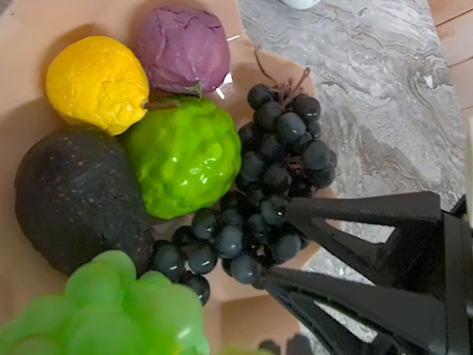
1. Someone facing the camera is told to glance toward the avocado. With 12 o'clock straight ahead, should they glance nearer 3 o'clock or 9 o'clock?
3 o'clock
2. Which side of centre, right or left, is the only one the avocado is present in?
left
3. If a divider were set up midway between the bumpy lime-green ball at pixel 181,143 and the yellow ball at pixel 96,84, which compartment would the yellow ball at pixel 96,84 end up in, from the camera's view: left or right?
left
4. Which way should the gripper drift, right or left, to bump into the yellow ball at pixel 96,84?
left
